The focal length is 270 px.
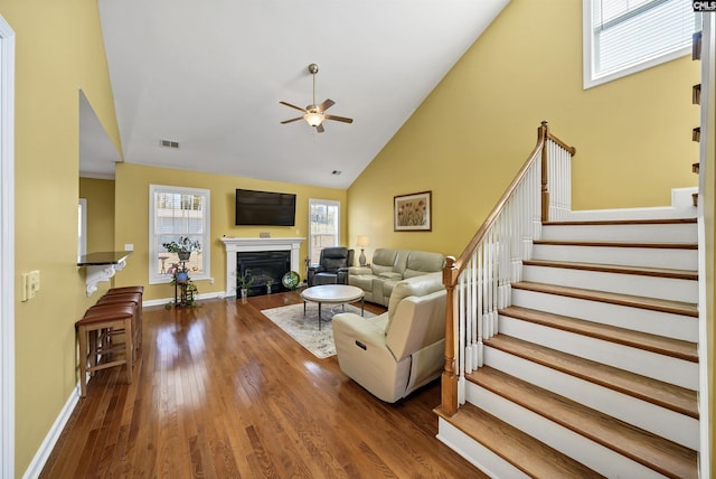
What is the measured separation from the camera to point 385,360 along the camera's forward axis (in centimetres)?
210

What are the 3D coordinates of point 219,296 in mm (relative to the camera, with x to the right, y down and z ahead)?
(-2906, 1188, 5668)

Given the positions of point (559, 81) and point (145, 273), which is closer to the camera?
point (559, 81)

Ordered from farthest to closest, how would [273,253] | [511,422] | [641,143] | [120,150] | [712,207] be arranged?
[273,253], [120,150], [641,143], [511,422], [712,207]

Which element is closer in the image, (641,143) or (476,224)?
(641,143)

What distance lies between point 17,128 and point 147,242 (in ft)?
14.1

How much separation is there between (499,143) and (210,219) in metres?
5.51

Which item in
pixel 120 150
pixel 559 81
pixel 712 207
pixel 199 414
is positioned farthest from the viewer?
pixel 120 150

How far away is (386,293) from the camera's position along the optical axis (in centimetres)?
484

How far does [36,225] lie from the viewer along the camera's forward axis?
5.17 ft

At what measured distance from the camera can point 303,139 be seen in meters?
5.30

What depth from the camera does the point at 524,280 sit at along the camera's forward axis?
2.51m

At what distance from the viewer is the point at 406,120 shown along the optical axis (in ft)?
18.4

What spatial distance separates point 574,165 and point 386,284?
3169 mm

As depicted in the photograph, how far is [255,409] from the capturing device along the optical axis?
2143 millimetres

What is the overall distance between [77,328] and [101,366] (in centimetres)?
39

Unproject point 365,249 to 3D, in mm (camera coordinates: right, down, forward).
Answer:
(184, 240, 6809)

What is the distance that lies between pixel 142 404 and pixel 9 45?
8.03ft

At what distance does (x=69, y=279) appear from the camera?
84.5 inches

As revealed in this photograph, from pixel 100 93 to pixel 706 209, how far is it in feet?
15.5

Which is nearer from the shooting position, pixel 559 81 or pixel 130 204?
pixel 559 81

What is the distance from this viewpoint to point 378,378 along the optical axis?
7.20ft

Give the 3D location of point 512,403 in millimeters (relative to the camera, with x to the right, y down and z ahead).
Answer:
(972, 1028, 1690)
